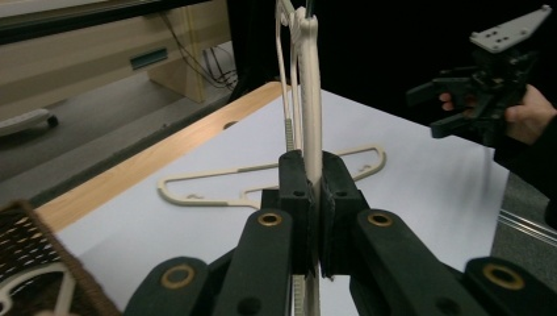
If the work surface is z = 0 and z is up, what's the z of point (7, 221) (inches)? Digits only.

4.0

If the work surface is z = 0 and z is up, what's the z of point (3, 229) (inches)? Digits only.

3.8

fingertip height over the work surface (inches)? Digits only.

10.6

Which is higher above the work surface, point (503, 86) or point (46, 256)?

point (503, 86)

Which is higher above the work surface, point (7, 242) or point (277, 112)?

point (7, 242)

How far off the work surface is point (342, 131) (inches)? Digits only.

0.0

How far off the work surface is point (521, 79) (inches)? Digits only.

7.9

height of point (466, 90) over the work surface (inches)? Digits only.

6.7

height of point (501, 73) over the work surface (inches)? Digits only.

8.0

